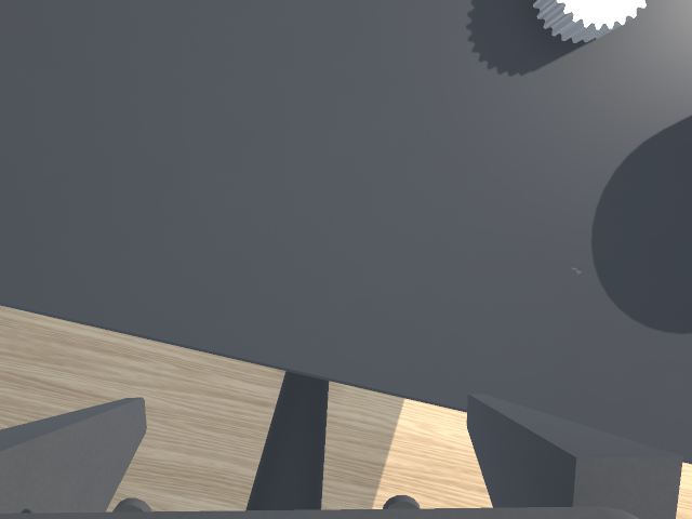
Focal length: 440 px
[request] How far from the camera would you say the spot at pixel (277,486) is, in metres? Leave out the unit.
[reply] 0.512
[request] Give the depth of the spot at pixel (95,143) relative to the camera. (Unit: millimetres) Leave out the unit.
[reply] 140
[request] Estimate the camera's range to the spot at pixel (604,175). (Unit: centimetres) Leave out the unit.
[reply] 14.4
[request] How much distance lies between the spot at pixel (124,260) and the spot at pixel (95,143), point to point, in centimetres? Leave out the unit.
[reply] 3.8
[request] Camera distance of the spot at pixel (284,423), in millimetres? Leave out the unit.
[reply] 646
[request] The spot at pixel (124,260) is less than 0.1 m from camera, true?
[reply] no
